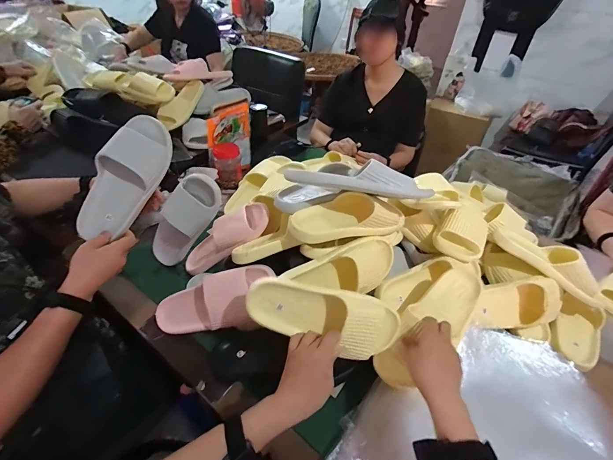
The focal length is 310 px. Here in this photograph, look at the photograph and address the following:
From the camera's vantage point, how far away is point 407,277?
24.57 inches

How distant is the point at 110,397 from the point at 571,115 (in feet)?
7.678

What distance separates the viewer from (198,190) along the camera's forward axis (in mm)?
685

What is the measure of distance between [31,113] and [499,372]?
56.23 inches

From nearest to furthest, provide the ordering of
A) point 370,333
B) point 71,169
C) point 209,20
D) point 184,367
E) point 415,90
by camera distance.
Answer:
point 370,333 < point 184,367 < point 71,169 < point 415,90 < point 209,20

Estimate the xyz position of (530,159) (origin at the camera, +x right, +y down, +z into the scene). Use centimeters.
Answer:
(86.5, -27.1, 120.0)

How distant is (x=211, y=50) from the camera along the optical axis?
167.1cm

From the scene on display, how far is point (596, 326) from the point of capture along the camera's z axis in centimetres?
64.7

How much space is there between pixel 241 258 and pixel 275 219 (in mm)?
136

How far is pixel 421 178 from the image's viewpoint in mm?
701

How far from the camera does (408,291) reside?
2.051ft

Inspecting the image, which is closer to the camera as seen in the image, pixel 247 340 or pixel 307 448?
pixel 307 448

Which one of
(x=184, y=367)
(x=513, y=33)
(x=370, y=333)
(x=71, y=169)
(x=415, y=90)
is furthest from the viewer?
(x=513, y=33)

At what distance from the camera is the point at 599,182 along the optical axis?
1.001m

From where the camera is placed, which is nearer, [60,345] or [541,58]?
[60,345]

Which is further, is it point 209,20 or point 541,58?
point 541,58

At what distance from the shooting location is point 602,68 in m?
1.717

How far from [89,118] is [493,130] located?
2303 millimetres

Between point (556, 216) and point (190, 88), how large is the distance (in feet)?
4.542

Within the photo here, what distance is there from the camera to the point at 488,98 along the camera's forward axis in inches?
75.41

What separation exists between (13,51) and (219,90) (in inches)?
32.67

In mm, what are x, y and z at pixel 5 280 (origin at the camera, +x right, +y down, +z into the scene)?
(-517, 87, 534)

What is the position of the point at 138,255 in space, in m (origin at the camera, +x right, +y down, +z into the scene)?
(-0.424, 0.064, 0.784)
